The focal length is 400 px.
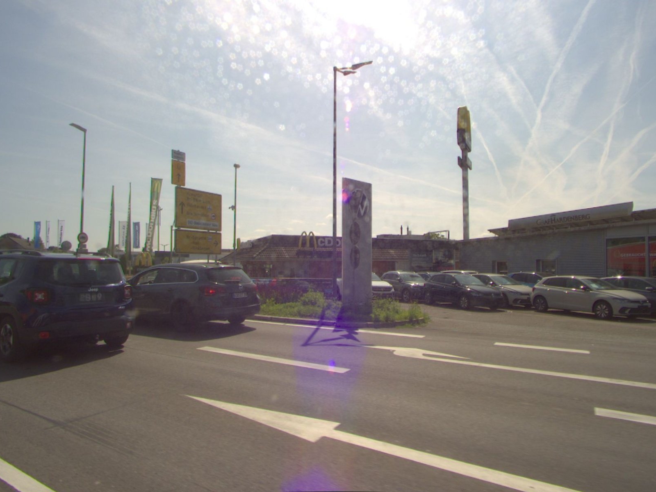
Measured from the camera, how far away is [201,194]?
16121 millimetres

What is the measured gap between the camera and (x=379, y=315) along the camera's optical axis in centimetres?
985

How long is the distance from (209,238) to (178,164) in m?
2.98

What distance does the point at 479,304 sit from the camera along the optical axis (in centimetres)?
1610

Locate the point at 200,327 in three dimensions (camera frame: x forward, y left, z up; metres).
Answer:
(8.55, 2.70, -1.66)

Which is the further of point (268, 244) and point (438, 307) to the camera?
point (268, 244)

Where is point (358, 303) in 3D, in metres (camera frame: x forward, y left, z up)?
(11.77, -0.89, -1.62)

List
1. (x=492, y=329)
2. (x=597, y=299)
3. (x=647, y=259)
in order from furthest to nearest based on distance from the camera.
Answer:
(x=647, y=259) > (x=597, y=299) > (x=492, y=329)

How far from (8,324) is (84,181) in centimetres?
1899

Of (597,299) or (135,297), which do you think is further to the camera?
(597,299)

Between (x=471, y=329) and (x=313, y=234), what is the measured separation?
21.4m

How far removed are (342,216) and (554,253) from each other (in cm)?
1429

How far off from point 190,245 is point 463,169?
2344 cm

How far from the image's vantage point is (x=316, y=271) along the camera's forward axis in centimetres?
3209

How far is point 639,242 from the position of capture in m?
19.4

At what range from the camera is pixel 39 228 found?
57080mm

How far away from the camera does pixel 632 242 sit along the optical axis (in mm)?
19202

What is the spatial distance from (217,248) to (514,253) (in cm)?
1659

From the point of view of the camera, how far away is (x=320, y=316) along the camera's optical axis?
10415mm

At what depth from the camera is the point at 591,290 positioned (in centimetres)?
1438

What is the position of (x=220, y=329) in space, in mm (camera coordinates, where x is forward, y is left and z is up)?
(9226, 2460, -1844)

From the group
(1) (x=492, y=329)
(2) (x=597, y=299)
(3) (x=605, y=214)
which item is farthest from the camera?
(3) (x=605, y=214)

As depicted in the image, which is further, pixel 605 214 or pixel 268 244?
pixel 268 244
